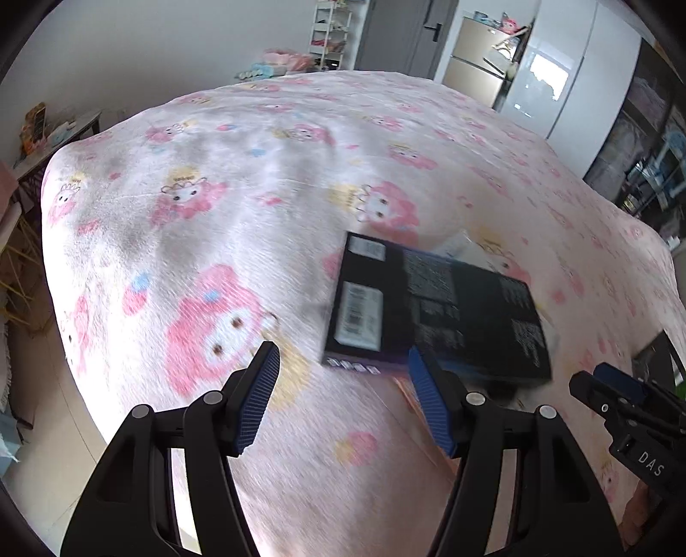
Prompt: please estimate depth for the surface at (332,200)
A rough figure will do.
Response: Approximately 25 centimetres

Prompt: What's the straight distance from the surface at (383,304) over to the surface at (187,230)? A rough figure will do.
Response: Approximately 18 centimetres

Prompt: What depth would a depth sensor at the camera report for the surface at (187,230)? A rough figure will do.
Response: Approximately 20 centimetres

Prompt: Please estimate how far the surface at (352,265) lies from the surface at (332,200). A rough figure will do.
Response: Approximately 10 centimetres

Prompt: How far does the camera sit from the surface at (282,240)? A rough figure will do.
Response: Approximately 20 centimetres

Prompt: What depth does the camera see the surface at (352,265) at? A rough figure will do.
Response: Approximately 18 centimetres

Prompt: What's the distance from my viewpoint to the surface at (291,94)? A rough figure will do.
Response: Approximately 52 centimetres

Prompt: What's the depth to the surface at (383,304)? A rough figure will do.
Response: Approximately 16 centimetres

